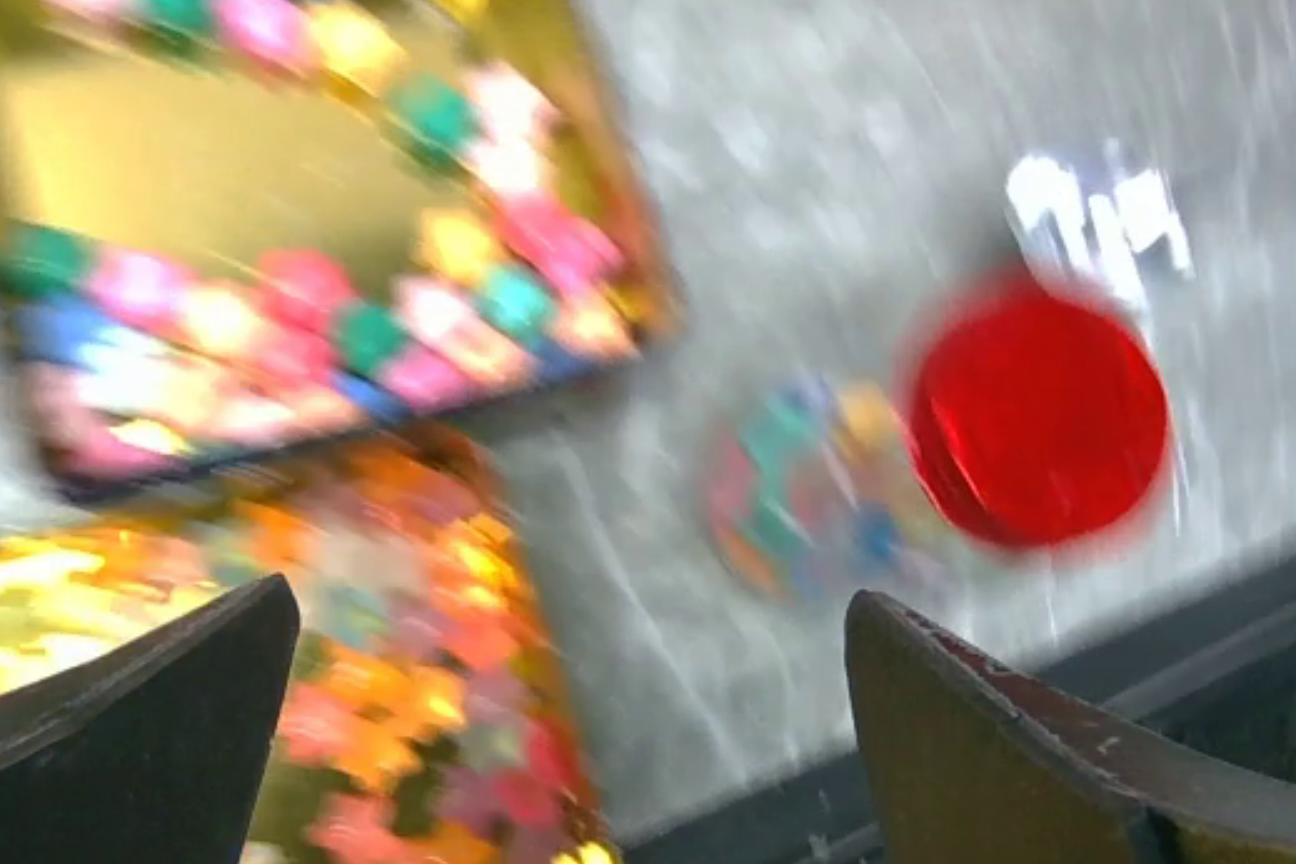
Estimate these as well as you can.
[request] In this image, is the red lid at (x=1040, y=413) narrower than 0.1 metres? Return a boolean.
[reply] true
